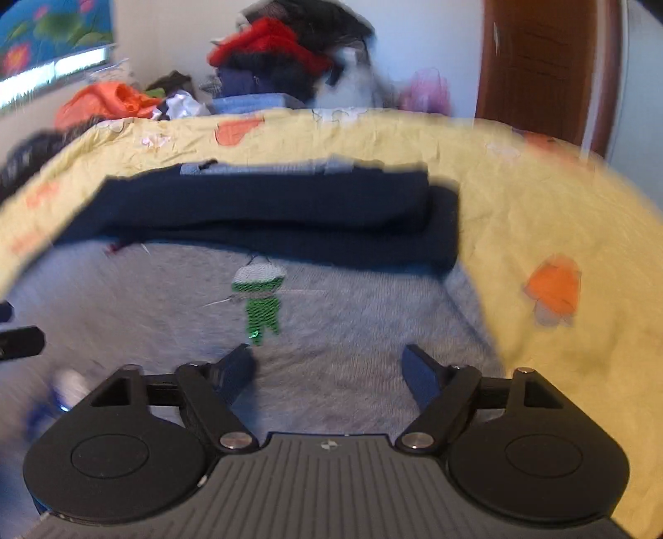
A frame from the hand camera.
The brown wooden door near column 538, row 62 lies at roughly 1.33 meters from the camera.
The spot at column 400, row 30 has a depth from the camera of 1.54 meters.
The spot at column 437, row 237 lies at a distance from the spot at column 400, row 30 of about 2.15 meters.
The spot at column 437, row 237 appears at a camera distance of 0.22 meters.
